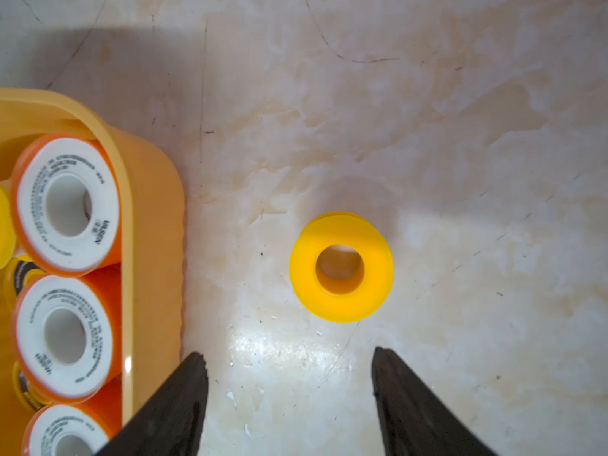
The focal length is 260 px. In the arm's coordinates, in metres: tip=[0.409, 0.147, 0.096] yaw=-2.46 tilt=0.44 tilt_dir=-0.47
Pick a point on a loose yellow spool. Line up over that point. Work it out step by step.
Loose yellow spool: at (341, 268)
Going straight down, the gripper lands at: (310, 307)
Offset right in the image ~ 0.018 m
Offset up in the image ~ 0.018 m
Image right, in the arm's axes = (cos(yaw), sin(yaw)) = (cos(-2.46), sin(-2.46)) = (-0.777, -0.630)
Image up, in the arm's axes = (-sin(yaw), cos(yaw)) = (0.630, -0.777)
Move = offset right * image right + offset up * image up = 0.018 * (-0.777, -0.630) + 0.018 * (0.630, -0.777) = (-0.003, -0.025) m
Target = tip + move = (0.409, 0.147) + (-0.003, -0.025) = (0.406, 0.122) m
Length of the move = sqrt((-0.003)**2 + (-0.025)**2) = 0.025 m
Lined up already (within 0.02 m)? 0.025 >= 0.02, so no
